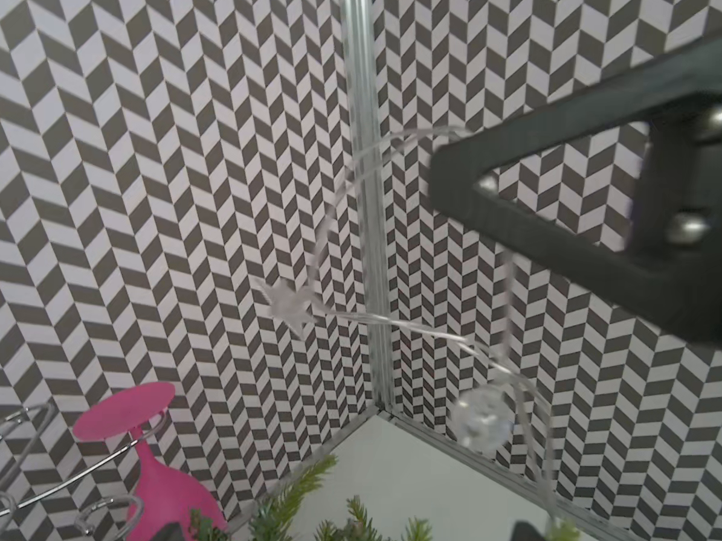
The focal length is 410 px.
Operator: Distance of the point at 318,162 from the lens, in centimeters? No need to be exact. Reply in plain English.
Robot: The distance between the camera and the point at 318,162 comes out to 58 cm.
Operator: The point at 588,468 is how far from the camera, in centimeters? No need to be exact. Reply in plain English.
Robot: The range from the camera to the point at 588,468 is 59 cm.
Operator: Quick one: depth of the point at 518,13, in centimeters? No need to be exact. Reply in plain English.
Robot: In camera coordinates, the point at 518,13 has a depth of 47 cm.
